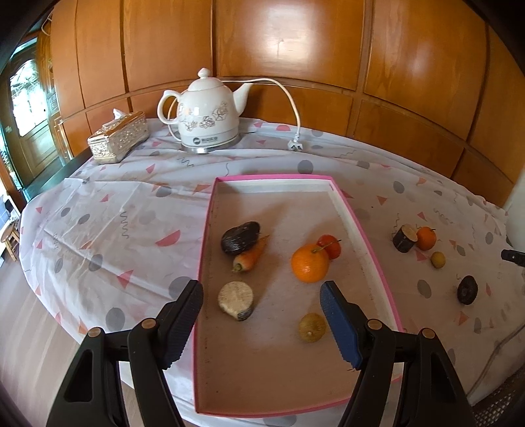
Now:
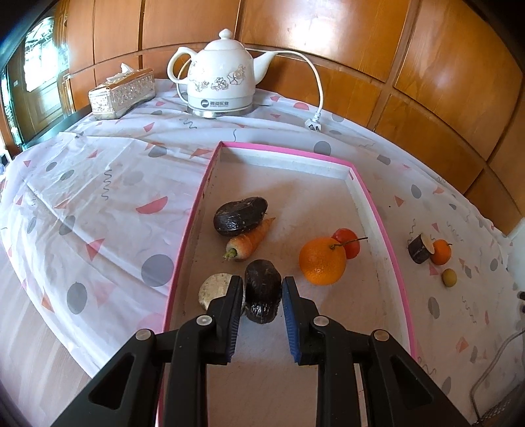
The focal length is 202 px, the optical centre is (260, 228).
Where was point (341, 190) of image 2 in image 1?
[324, 201]
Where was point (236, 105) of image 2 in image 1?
[225, 139]
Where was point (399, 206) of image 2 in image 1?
[382, 204]
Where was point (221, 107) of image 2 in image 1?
[211, 142]
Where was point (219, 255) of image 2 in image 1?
[228, 270]
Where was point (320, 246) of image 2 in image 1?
[305, 251]
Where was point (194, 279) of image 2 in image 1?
[212, 290]
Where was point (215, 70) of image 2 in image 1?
[201, 110]
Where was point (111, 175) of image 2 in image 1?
[127, 216]
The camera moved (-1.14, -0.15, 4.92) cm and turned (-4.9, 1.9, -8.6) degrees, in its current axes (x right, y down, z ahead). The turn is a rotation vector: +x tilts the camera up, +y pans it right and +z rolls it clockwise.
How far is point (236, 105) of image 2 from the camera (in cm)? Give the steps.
Same point in image 1: (225, 139)
Lens distortion: too large to triangulate
Depth: about 35.7 cm
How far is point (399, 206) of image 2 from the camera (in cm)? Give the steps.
Same point in image 1: (382, 204)
Lens distortion: too large to triangulate
Depth: about 28.1 cm
